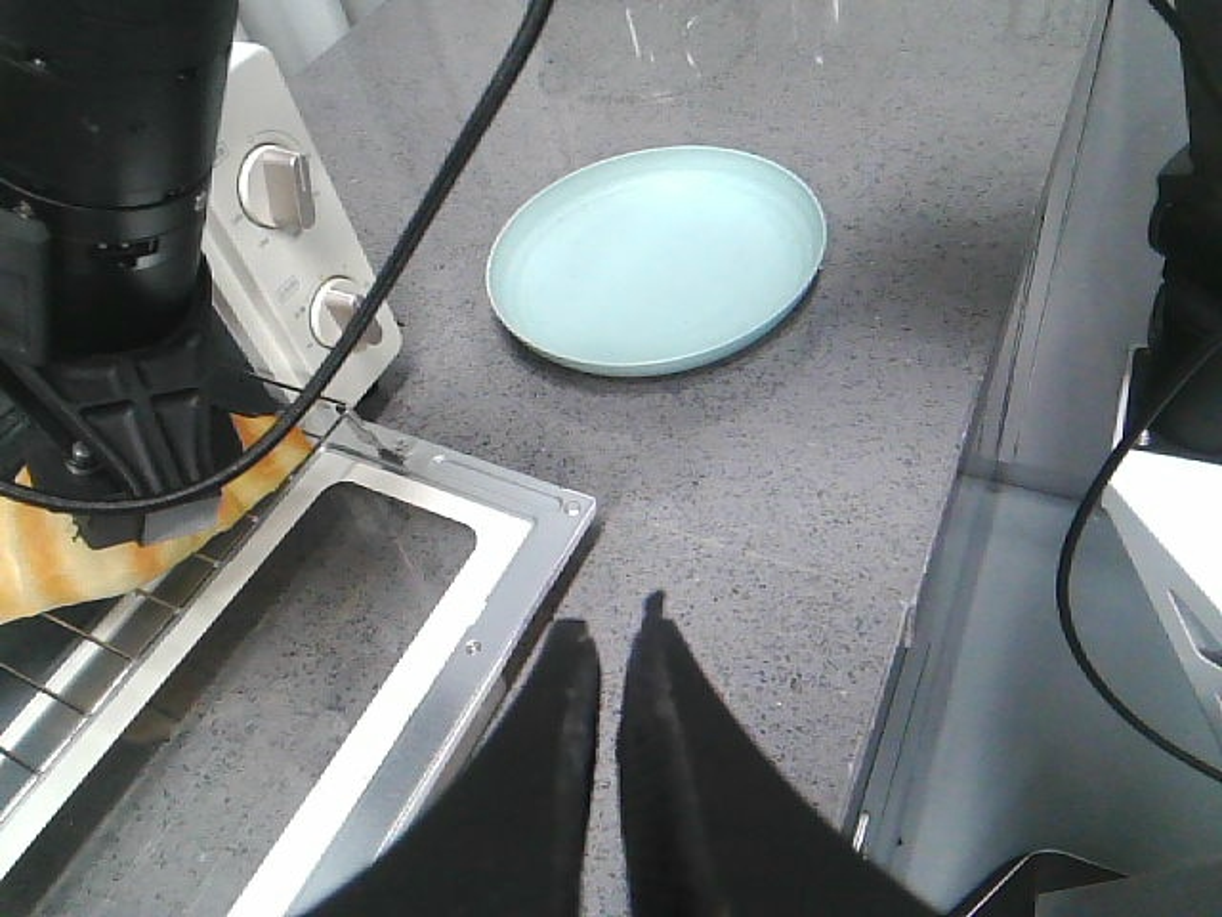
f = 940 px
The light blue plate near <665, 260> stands 0.9 inches high.
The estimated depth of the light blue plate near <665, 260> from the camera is 22.4 inches.
